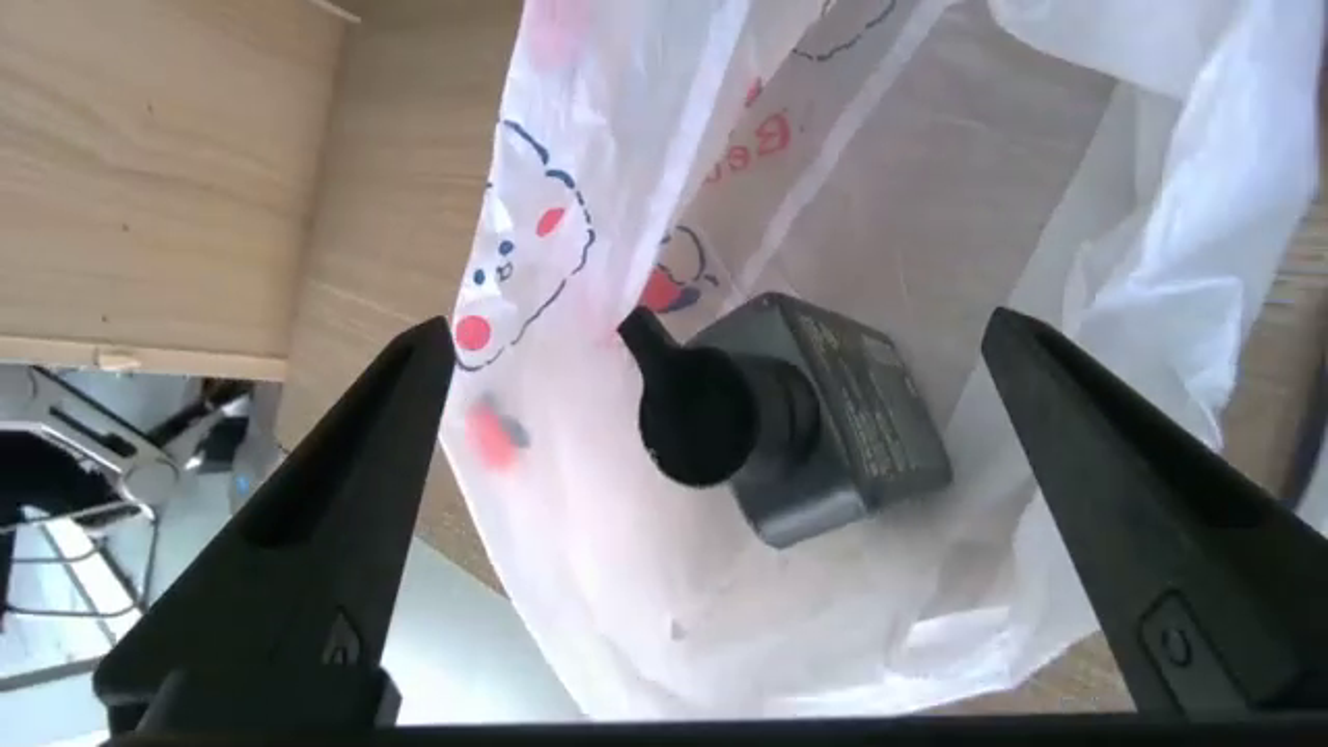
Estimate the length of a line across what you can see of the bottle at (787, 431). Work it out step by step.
Actual span ≈ 6.1 cm
Edges: (741, 308), (825, 529)
Apparent span = √((825 - 741)² + (529 - 308)²) = 236 px
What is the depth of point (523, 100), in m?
0.183
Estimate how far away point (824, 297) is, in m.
0.268
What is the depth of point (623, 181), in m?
0.204
